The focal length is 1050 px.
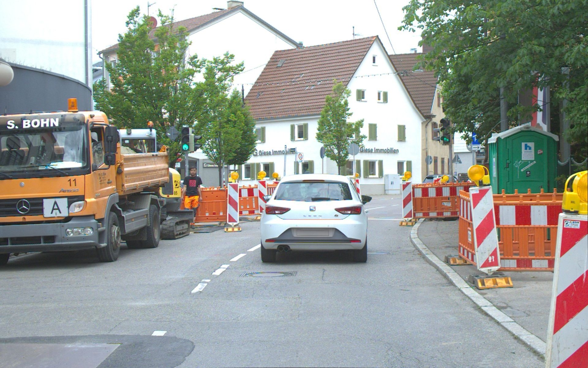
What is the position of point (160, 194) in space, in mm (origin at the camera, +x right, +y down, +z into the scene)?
(-2782, 291, 22179)

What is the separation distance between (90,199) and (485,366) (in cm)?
1006

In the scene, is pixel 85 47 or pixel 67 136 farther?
pixel 85 47

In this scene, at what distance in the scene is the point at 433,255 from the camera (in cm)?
1813

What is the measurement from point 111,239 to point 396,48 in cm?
5690

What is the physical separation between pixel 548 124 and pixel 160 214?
842cm

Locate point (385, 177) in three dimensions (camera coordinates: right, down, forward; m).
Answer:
(6.42, -0.19, 71.97)

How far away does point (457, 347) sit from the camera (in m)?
9.17

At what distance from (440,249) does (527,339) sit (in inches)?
381

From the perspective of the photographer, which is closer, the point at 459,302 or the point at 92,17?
the point at 459,302

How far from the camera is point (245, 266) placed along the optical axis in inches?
646

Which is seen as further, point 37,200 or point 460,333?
point 37,200

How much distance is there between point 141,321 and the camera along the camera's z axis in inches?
419

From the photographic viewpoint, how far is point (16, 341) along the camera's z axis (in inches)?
373

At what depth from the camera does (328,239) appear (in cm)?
1607

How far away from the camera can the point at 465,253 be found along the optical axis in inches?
718

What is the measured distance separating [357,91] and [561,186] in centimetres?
4746

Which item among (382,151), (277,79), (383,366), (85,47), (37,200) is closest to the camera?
(383,366)

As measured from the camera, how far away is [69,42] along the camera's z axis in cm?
4097

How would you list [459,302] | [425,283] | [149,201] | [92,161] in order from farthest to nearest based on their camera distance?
[149,201] > [92,161] > [425,283] > [459,302]

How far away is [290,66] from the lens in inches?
3056

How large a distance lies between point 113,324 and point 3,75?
1757cm

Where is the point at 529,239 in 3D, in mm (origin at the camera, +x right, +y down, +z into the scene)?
(3608, 888, 15906)
